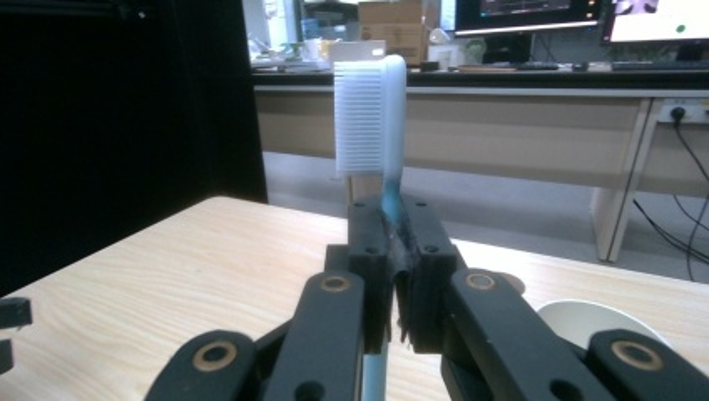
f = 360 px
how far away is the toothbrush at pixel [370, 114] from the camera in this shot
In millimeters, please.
93 mm
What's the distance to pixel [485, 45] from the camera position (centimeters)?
180.9 cm
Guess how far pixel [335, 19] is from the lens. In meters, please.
4.737 m
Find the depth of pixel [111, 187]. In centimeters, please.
132.1 cm
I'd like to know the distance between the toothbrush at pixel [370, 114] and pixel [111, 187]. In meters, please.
1.519 m
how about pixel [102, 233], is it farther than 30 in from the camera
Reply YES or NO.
YES
